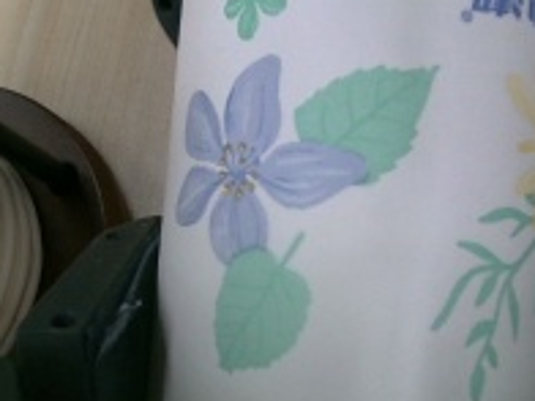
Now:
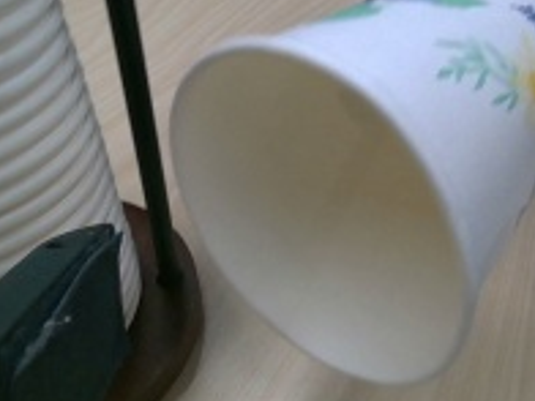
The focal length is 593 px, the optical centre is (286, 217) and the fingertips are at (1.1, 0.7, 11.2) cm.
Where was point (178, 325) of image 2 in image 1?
[91, 227]
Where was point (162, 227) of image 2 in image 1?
[10, 143]
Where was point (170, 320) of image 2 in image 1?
[82, 229]
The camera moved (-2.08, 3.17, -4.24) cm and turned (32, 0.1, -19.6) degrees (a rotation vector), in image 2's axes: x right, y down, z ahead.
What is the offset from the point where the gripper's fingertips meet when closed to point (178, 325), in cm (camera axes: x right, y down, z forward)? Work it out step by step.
Same point in image 1: (91, 227)
Lens distortion: small
Corrected for the turn = (91, 227) rotated by (-32, -0.1, 19.6) degrees = (7, 508)
Shift in y = 508 - 325 = 183 px
Pixels from centre = 508 - 217 = 291 px
Depth = (focal length * move down - pixels from centre * move ahead) / shift = (593 * 3.17 - 291 * (-4.24)) / 183 = (1879.81 - (-1233.84)) / 183 = 3113.65 / 183 = 17.0 cm
Right of the camera = (x - centre x) * depth / focal length = (178 - 286) * 17.0 / 593 = -3.1 cm
Down from the camera = (y - centre y) * depth / focal length = (325 - 217) * 17.0 / 593 = 3.1 cm
From the fingertips = (right, down, depth) - fingertips = (-3.1, 3.1, 17.0) - (1.1, 0.7, 11.2) = (-4.2, 2.4, 5.8) cm
Between the fingers? no
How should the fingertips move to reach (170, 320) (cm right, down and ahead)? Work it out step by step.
Same point in image 1: (82, 229)
Lens distortion: small
Corrected for the turn = (82, 229) rotated by (-32, -0.1, 19.6) degrees = (-3, 507)
Shift in y = 507 - 320 = 187 px
Pixels from centre = 507 - 217 = 290 px
Depth = (focal length * move down - pixels from centre * move ahead) / shift = (593 * 3.17 - 290 * (-4.24)) / 187 = (1879.81 - (-1229.6)) / 187 = 3109.41 / 187 = 16.6 cm
Right of the camera = (x - centre x) * depth / focal length = (170 - 286) * 16.6 / 593 = -3.2 cm
Down from the camera = (y - centre y) * depth / focal length = (320 - 217) * 16.6 / 593 = 2.9 cm
From the fingertips = (right, down, depth) - fingertips = (-3.2, 2.9, 16.6) - (1.1, 0.7, 11.2) = (-4.3, 2.2, 5.4) cm
Between the fingers? no
